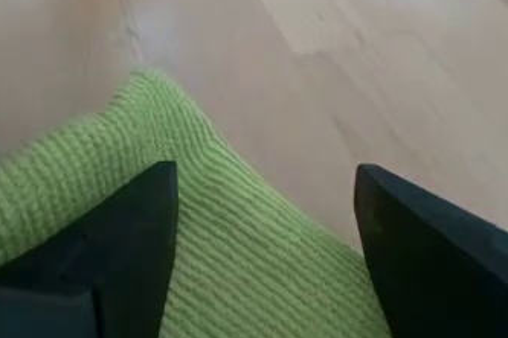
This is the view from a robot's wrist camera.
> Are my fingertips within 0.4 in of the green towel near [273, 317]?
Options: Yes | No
No
